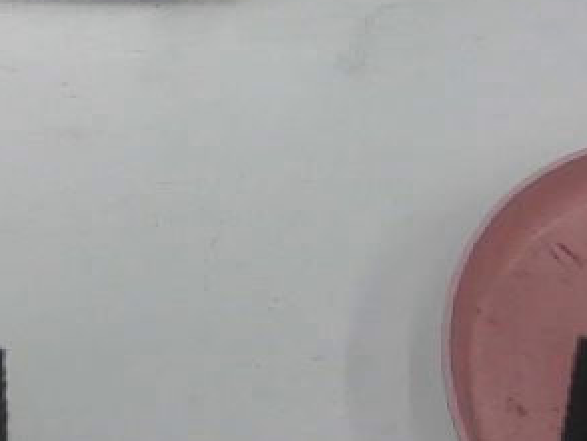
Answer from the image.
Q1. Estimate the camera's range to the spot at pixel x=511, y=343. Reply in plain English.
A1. The depth of the spot at pixel x=511, y=343 is 399 mm.

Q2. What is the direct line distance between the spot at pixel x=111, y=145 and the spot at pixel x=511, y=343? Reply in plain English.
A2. The estimated distance from the spot at pixel x=511, y=343 to the spot at pixel x=111, y=145 is 209 mm.

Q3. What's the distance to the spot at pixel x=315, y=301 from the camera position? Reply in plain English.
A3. In this image, the depth of the spot at pixel x=315, y=301 is roughly 420 mm.

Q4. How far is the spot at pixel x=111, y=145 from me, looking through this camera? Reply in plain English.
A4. Relative to the camera, the spot at pixel x=111, y=145 sits at a depth of 479 mm.

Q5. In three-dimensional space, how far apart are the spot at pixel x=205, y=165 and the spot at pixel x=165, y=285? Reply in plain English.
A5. Taking depth into account, the spot at pixel x=205, y=165 and the spot at pixel x=165, y=285 are 67 mm apart.

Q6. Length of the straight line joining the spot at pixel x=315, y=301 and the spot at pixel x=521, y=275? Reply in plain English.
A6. Taking depth into account, the spot at pixel x=315, y=301 and the spot at pixel x=521, y=275 are 86 mm apart.

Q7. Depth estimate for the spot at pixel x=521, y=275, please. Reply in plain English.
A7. In this image, the depth of the spot at pixel x=521, y=275 is roughly 415 mm.

